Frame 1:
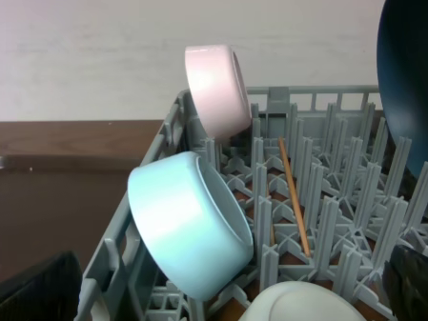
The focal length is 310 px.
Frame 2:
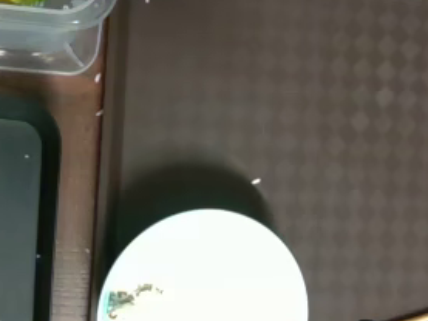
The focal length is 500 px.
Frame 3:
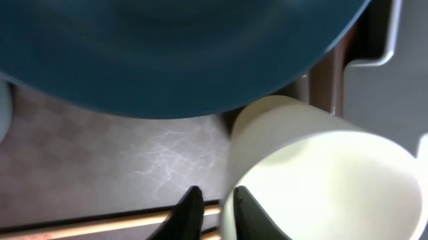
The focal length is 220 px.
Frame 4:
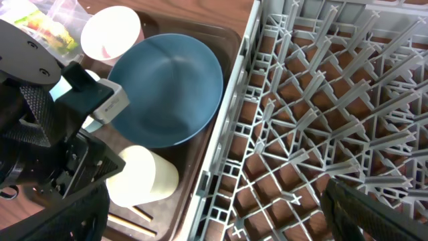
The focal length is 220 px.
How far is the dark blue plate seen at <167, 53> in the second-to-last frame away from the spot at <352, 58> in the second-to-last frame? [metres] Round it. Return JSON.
{"result_m": 0.13}

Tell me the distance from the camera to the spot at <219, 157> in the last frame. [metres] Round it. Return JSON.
{"result_m": 0.30}

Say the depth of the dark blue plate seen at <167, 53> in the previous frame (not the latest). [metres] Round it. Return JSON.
{"result_m": 0.12}

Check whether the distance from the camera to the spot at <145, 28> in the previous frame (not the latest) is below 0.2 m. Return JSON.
{"result": true}

